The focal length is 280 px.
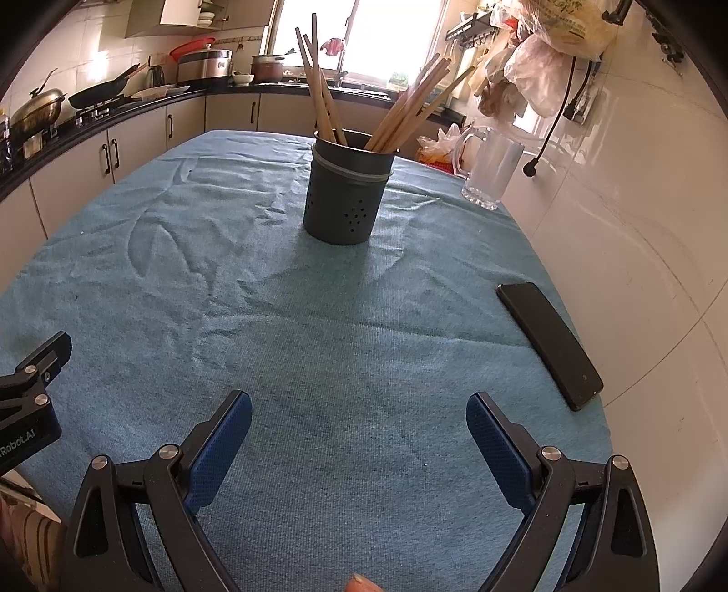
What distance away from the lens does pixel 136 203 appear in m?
0.258

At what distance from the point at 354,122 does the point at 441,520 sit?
5.088 feet

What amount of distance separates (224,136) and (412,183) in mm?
425

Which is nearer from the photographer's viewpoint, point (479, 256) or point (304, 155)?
point (479, 256)

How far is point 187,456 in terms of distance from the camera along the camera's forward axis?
0.210 ft

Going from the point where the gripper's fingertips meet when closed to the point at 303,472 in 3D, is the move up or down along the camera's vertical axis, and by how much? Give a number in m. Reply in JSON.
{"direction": "down", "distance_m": 0.049}

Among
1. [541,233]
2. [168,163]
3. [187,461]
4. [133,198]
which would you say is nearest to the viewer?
[187,461]

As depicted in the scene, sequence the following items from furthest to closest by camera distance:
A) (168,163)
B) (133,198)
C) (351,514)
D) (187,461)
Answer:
(168,163)
(133,198)
(351,514)
(187,461)

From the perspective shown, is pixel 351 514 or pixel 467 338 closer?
pixel 351 514

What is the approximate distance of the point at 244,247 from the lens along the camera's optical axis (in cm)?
24.3

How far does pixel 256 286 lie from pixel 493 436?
19.4 centimetres

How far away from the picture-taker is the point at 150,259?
0.205 metres

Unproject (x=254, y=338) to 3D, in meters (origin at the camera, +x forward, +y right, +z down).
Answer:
(0.182, -0.071, 0.016)

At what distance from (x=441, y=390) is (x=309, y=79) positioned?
11.68 inches

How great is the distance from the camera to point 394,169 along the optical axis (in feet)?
1.592

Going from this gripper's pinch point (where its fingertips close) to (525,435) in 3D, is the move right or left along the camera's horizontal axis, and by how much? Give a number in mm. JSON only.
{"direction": "right", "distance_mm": 54}

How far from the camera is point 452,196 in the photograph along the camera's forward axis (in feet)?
1.473

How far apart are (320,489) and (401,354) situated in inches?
4.36

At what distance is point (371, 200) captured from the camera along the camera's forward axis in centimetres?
24.8

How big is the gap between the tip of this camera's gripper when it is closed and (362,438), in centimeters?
4.3

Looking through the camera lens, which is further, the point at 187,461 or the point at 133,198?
the point at 133,198

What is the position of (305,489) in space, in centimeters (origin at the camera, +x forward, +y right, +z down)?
(12.5, -2.8, 9.3)

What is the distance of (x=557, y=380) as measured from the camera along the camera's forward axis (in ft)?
0.696

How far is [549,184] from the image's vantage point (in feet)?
1.677

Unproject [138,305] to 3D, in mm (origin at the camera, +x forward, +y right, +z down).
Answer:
(171, -175, -7)

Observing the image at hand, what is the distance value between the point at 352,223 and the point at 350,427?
184mm

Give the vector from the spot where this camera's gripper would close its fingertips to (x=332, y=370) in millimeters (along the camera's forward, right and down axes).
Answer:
(51, -18, 0)
